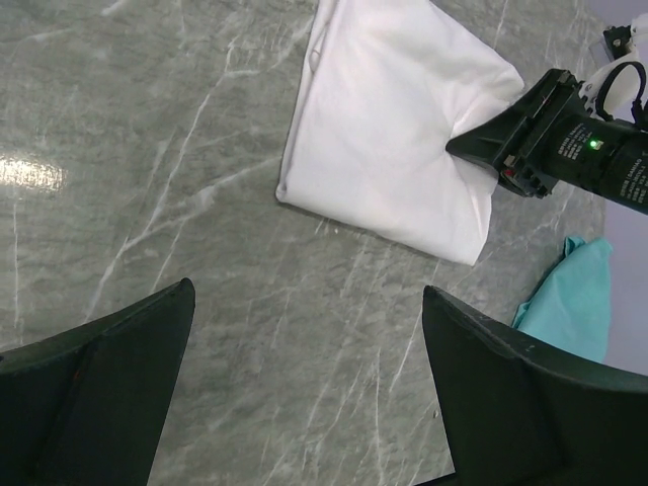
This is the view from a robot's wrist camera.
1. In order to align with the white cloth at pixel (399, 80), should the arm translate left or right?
Right for the white cloth at pixel (399, 80).
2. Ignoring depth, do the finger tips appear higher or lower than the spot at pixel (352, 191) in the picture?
In the picture, the finger tips appear lower than the spot at pixel (352, 191).
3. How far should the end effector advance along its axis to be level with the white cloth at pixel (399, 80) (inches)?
About 11.3 inches along the axis.
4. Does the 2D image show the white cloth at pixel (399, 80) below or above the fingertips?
The white cloth at pixel (399, 80) appears above the fingertips in the 2D image.
